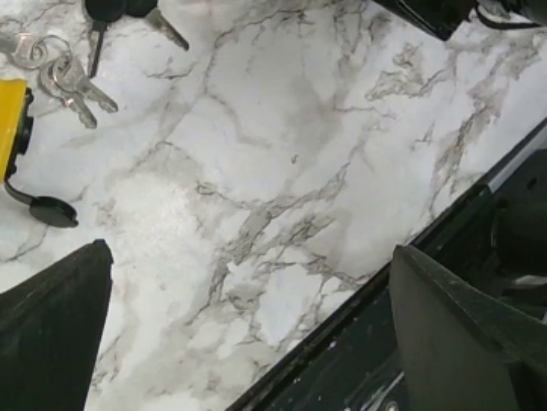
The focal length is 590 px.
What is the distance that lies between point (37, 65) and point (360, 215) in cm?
23.7

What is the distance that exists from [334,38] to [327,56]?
0.60 inches

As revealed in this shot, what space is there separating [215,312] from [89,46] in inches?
6.69

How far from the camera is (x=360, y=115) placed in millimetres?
427

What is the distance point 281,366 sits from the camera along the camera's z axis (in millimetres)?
392

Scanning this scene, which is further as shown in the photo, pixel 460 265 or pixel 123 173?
pixel 460 265

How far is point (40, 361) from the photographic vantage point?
10.8cm

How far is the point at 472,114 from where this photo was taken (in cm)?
49.8

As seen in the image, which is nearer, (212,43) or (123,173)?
(123,173)

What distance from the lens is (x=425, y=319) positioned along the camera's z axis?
0.120m

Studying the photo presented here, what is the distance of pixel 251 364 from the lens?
377 millimetres

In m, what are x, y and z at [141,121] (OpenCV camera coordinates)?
(-0.075, -0.048, 0.334)

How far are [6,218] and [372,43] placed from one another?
278mm

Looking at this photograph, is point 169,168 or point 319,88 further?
point 319,88

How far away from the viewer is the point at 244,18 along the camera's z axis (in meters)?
0.371

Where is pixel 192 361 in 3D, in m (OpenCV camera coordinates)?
(-0.048, 0.092, 0.354)

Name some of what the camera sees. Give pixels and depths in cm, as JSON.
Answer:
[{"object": "dark-headed key", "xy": [105, 0], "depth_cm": 31.2}]

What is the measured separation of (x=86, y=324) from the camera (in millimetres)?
133
